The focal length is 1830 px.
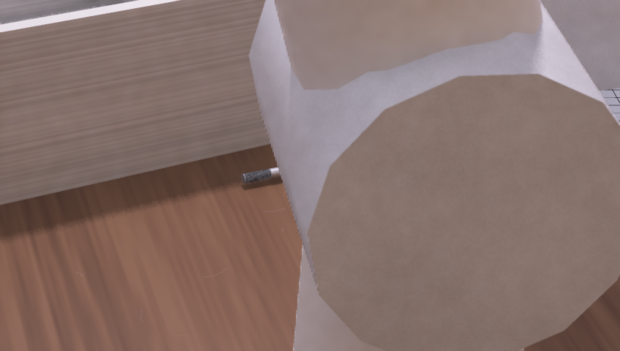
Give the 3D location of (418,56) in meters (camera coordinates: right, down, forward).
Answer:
(0.026, -0.029, 0.444)

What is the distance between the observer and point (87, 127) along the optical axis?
2.688ft

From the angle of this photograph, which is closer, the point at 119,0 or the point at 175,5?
the point at 175,5

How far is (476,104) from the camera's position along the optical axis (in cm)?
43.7

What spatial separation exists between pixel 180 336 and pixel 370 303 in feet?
0.948

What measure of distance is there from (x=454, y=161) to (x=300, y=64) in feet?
0.160

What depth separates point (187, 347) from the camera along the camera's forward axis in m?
0.736

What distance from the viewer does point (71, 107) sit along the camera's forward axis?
81.0 centimetres

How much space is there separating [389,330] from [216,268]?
0.323m

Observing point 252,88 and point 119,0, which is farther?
point 119,0

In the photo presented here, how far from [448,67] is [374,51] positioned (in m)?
0.019

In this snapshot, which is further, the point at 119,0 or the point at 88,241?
the point at 119,0

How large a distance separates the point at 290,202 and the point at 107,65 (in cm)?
33.5

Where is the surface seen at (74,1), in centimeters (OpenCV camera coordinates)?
(-12.7, -9.3, 98.4)

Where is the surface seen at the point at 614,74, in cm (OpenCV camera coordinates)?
(15.7, -5.2, 94.6)

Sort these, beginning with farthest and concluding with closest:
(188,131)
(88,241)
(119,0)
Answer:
(119,0) > (188,131) > (88,241)

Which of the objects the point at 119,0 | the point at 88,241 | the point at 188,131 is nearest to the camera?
the point at 88,241

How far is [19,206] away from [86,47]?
0.257ft

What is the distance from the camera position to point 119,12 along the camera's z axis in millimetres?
798

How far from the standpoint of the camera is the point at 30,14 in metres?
0.971

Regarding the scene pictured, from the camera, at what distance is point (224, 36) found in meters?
0.834

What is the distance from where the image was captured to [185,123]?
847 mm

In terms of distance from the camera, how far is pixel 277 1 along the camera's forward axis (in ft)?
1.524
